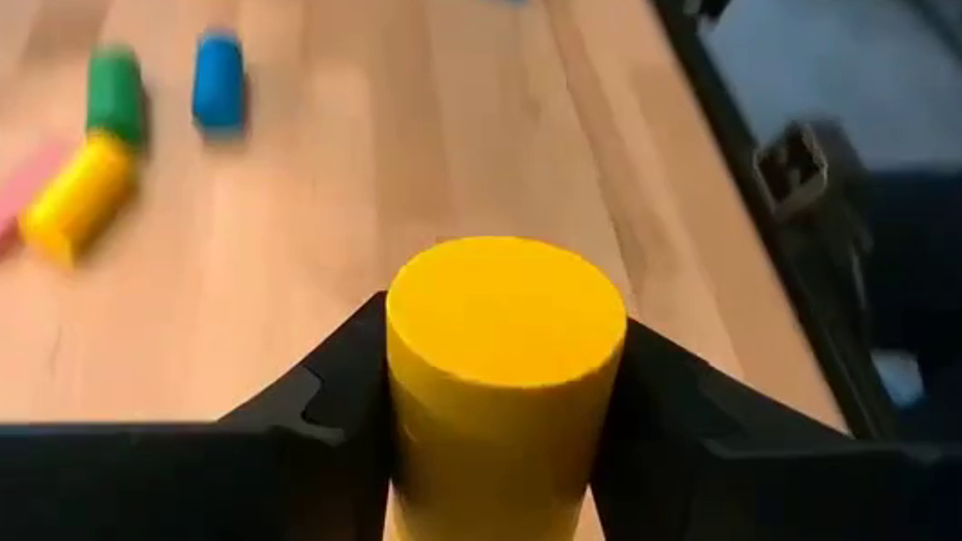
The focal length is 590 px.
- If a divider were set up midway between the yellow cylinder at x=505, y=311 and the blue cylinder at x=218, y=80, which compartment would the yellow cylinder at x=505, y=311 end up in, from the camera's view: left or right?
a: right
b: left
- a
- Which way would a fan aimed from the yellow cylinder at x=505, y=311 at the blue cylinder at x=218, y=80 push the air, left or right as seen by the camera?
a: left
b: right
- a
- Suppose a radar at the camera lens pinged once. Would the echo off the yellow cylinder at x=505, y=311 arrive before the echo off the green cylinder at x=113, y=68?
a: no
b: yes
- b
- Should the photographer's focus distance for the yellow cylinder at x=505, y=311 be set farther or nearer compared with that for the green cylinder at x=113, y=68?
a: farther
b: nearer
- b
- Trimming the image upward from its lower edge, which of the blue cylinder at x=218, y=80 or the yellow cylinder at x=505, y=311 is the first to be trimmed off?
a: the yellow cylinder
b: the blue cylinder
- a
